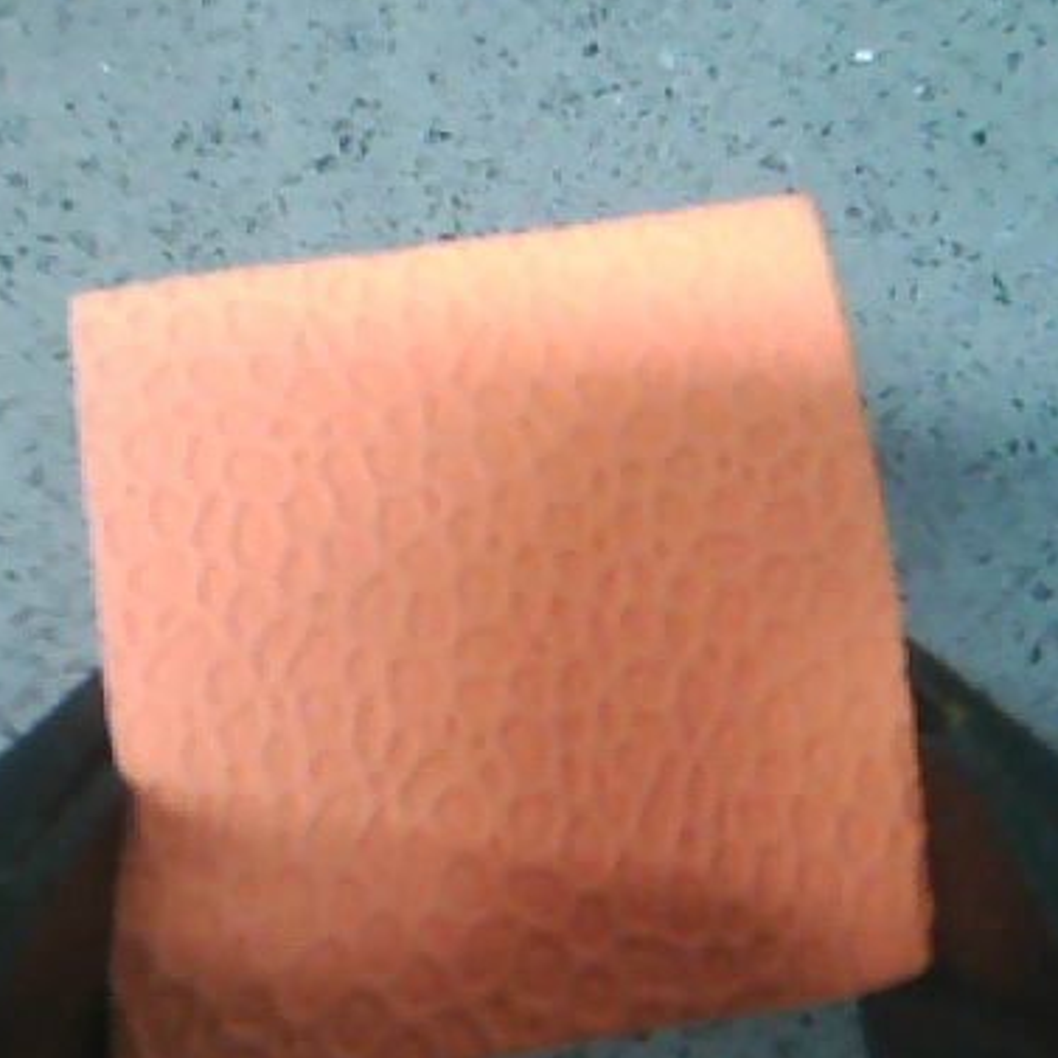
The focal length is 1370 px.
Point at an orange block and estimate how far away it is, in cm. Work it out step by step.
Pixel: (512, 717)
Opposite edges: (429, 246), (536, 1044)
Apparent size = sqrt((536 - 429)**2 + (1044 - 246)**2) = 805 px
Physical size ~ 5.4 cm
Depth = focal length * physical size / apparent size = 1370 * 5.4 / 805 = 9.2 cm
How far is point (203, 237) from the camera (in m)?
0.186
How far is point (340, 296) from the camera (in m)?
0.098
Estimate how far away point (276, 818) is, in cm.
9.1
